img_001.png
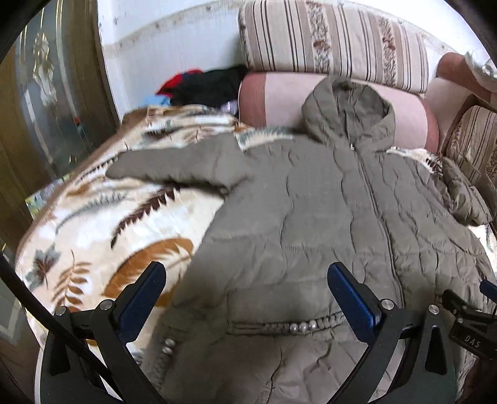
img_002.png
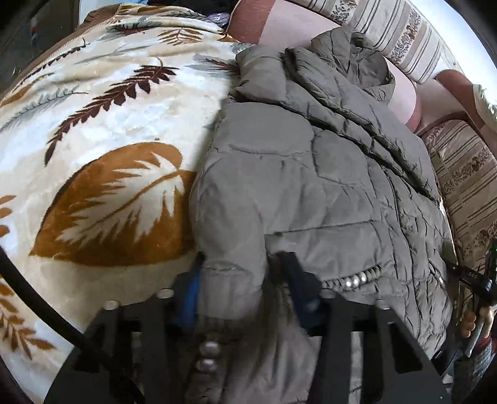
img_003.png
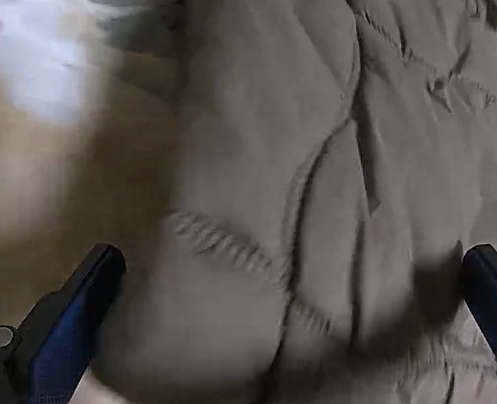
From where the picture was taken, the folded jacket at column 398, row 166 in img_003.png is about 4.4 inches away.
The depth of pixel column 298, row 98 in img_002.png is 7.2 inches.
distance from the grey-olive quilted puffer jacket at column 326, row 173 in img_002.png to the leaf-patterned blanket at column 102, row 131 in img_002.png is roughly 8.9 inches
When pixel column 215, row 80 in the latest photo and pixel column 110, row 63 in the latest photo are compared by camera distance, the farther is pixel column 110, row 63 in the latest photo.
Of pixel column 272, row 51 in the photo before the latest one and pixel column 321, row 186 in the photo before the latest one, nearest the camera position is pixel column 321, row 186 in the photo before the latest one.
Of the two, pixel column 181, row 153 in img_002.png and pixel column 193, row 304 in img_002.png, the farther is pixel column 181, row 153 in img_002.png.
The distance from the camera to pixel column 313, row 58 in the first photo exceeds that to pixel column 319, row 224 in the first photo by 8.6 inches.
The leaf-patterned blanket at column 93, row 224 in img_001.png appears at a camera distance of 11.6 inches.
